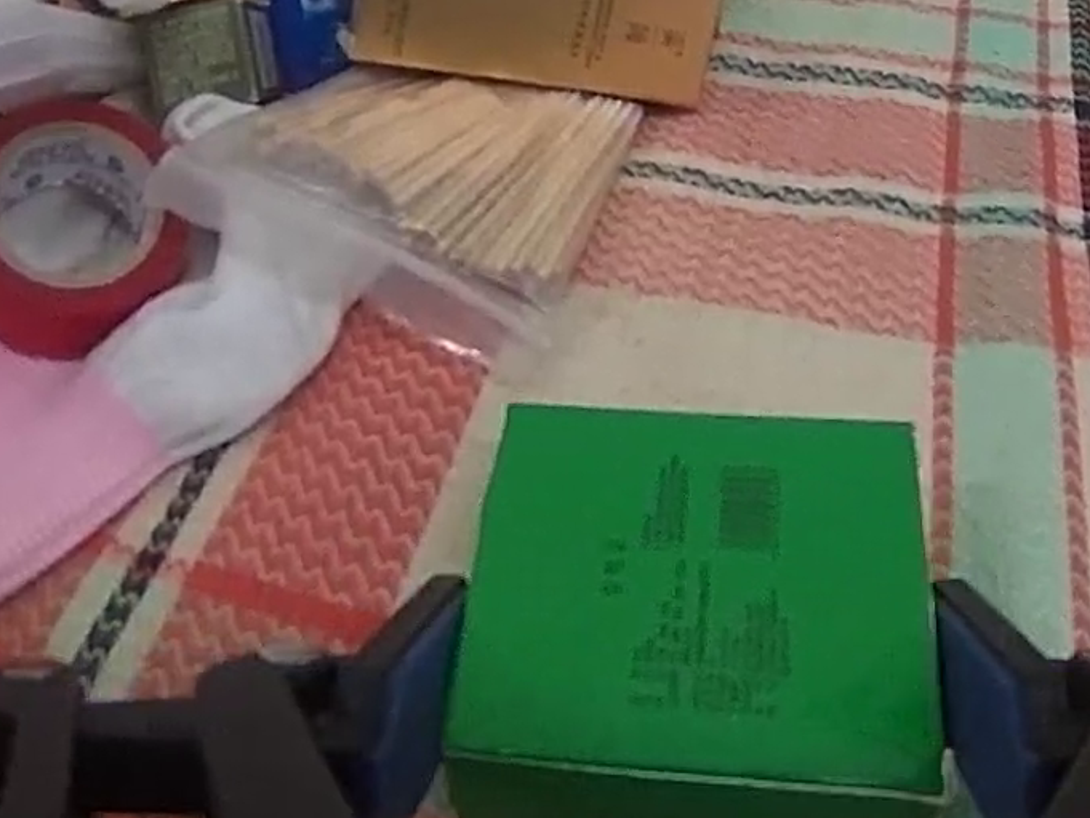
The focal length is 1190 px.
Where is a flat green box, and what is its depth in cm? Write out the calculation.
Location: (700, 591)
Edges: (465, 619), (932, 643)
Size in pixels = sqrt((932 - 465)^2 + (643 - 619)^2) = 468 px
True size: about 5.2 cm
Distance from the camera = focal length * true size / size in pixels = 1190 * 5.2 / 468 = 13.2 cm
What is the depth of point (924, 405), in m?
0.205
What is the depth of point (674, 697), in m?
0.121
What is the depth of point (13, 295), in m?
0.187
